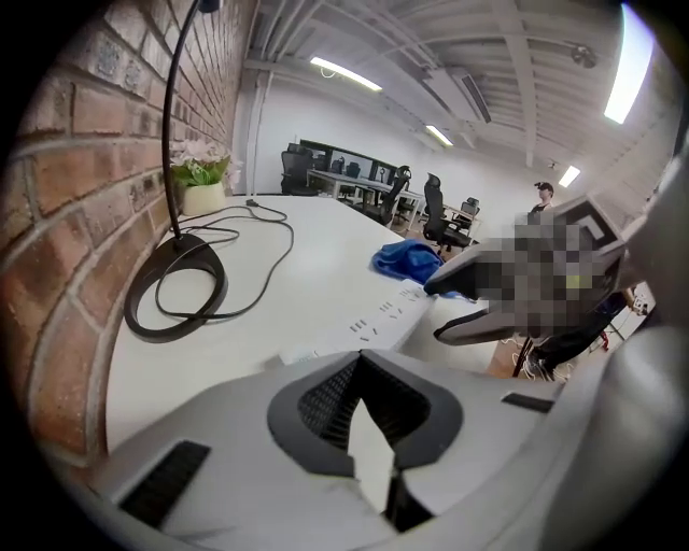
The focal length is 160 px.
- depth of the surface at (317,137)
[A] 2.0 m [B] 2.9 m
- [B]
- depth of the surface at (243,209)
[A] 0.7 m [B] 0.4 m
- [B]
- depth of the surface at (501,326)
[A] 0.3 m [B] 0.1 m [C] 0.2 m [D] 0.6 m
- [B]
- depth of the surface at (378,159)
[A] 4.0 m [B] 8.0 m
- [A]
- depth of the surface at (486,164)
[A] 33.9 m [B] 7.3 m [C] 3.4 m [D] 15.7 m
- [C]
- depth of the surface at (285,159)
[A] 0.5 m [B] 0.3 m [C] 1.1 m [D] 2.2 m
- [D]
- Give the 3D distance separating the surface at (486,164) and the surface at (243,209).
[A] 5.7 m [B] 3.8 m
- [A]
